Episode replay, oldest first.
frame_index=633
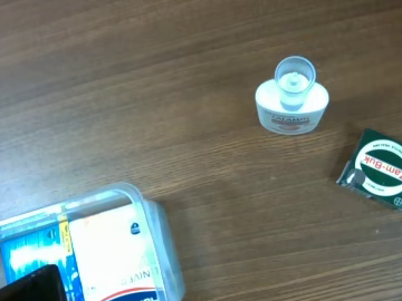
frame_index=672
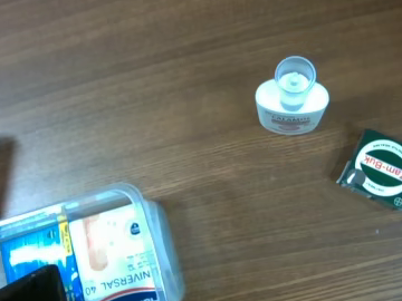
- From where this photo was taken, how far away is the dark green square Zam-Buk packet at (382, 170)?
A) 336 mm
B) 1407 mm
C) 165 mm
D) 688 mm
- A
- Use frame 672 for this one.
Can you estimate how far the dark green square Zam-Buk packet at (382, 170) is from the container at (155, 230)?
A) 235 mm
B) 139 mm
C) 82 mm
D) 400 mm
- A
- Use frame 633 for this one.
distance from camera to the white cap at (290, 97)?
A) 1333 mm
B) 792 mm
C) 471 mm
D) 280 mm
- D
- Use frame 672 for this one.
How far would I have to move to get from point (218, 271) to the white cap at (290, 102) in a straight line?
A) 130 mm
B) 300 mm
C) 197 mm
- C
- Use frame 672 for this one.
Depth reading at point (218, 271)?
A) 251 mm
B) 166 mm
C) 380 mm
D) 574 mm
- C
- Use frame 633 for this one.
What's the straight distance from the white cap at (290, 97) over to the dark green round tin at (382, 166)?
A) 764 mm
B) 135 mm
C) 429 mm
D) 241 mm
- B
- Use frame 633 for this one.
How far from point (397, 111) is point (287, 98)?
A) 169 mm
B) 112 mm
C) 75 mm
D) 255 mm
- A
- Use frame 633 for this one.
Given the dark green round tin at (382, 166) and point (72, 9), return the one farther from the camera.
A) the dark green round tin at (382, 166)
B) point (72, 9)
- B
